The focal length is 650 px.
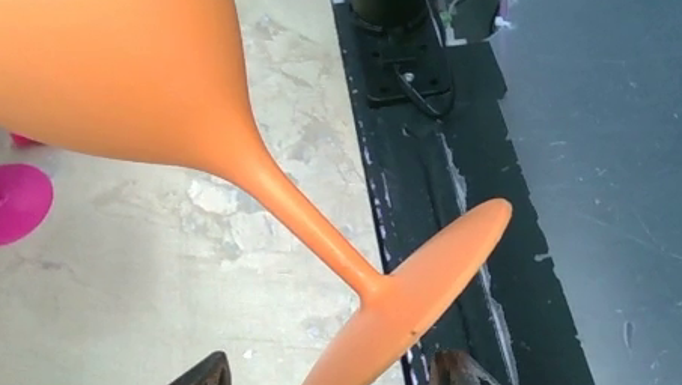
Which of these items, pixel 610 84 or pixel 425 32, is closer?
pixel 610 84

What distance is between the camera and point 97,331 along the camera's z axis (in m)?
0.434

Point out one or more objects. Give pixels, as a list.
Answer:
- orange wine glass (106, 26)

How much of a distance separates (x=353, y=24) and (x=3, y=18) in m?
0.470

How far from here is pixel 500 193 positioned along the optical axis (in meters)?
0.466

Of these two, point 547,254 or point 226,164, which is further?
point 547,254

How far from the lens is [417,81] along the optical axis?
528 mm

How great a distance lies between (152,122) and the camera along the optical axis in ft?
0.465

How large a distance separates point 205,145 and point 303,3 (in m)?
0.492

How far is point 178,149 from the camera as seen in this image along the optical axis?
0.147m

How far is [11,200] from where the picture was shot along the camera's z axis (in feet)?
1.636

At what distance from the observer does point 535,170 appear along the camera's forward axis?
477mm

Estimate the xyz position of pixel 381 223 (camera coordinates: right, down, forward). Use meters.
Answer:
(0.030, 0.023, 0.465)

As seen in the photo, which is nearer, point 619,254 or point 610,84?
point 619,254

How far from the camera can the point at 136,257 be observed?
465 millimetres

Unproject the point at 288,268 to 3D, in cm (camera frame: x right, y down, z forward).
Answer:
(-3.6, 5.4, 45.2)

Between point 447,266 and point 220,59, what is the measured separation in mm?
66

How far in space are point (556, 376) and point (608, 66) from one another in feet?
0.907
